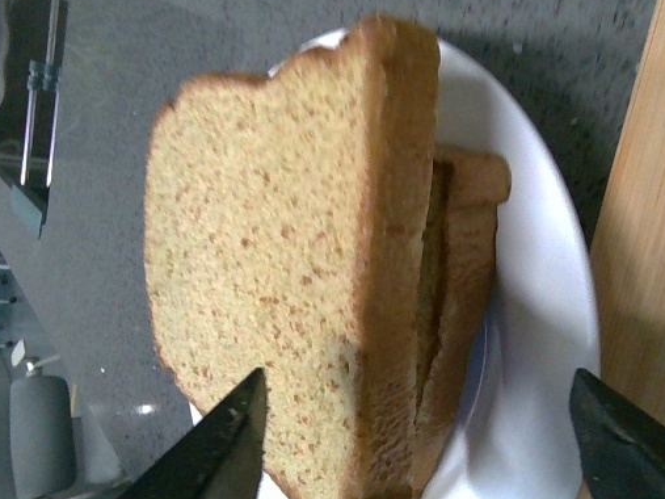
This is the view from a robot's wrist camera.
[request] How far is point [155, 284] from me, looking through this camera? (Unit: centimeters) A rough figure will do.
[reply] 20 centimeters.
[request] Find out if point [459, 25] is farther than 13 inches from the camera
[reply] No.
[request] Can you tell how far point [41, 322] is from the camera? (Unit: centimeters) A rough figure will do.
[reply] 61 centimeters.
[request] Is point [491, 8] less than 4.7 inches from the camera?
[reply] No.
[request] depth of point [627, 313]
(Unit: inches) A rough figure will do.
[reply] 5 inches.
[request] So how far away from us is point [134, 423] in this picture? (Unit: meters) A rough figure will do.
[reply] 0.38 meters.
